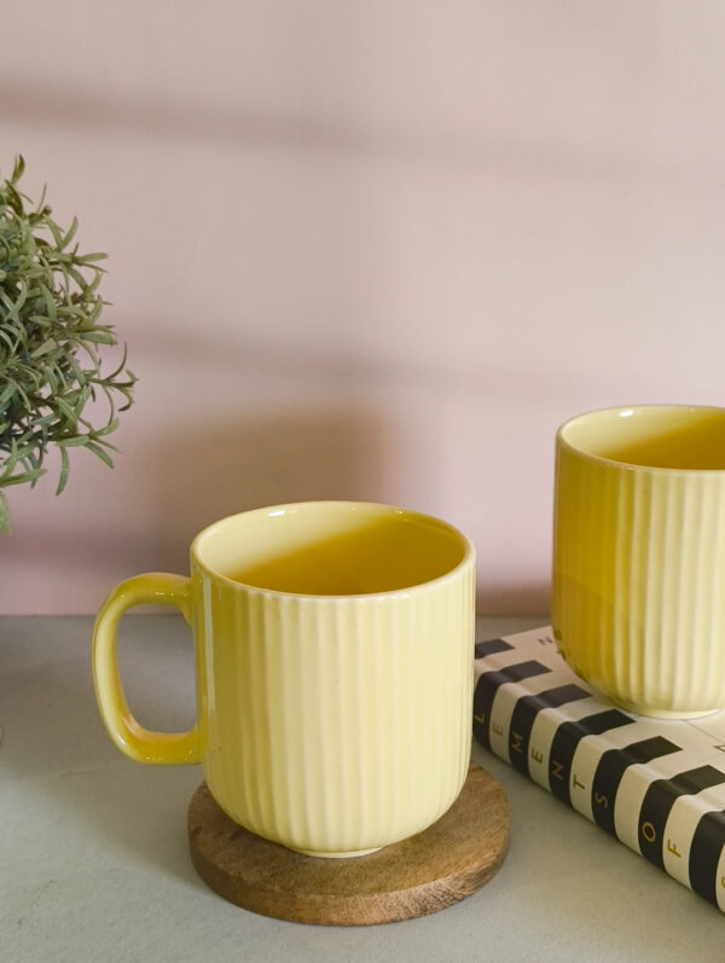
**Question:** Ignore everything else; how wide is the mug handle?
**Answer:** 35 mm

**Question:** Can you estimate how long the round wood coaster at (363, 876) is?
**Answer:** 94 mm

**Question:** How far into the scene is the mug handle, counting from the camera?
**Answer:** 572 mm

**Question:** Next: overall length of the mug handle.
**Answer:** 57 mm

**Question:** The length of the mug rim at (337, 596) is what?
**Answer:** 87 mm

